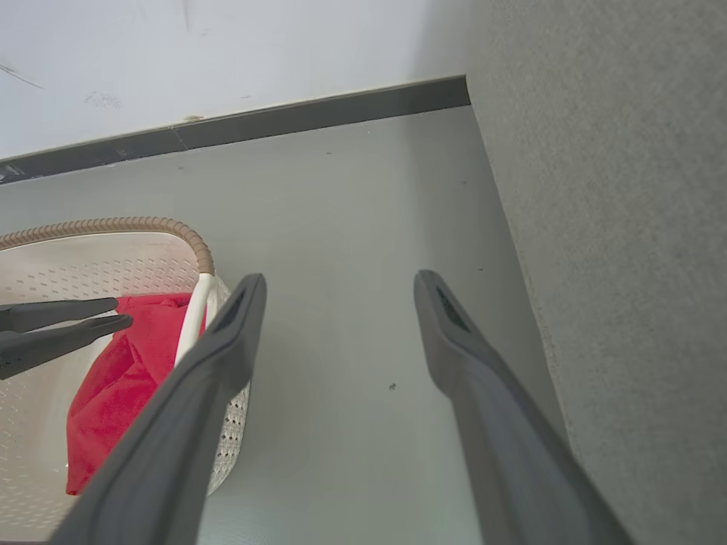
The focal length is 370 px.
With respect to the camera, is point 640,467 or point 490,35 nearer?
point 640,467

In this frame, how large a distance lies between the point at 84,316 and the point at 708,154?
362 millimetres

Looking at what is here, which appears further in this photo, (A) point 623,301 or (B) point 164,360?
(B) point 164,360

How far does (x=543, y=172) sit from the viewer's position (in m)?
0.209

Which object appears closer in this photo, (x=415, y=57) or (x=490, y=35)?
(x=490, y=35)

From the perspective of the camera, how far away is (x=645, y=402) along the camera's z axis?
0.146 meters

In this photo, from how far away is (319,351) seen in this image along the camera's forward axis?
1.224 feet

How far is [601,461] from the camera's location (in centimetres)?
18.0

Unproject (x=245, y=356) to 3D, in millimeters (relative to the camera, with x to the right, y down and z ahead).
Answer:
(-26, 19, 83)

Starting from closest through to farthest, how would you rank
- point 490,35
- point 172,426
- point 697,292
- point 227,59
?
point 172,426 → point 697,292 → point 490,35 → point 227,59

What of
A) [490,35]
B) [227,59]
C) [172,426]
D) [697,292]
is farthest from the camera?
[227,59]

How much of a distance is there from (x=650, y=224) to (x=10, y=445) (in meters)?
0.506

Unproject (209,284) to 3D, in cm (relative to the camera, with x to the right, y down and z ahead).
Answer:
(-10.3, 0.7, 24.2)

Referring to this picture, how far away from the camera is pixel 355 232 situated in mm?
432

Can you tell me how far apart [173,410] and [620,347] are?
0.165 m

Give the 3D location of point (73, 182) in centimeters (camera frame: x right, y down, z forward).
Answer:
(-45.0, -14.0, 52.7)

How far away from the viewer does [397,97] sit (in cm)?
47.6

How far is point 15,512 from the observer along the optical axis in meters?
0.246

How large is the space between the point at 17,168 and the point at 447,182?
2.155 ft

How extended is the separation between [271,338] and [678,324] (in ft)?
1.069

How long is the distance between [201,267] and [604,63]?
24.1cm

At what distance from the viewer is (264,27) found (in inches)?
15.03

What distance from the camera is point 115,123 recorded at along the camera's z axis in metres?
0.476
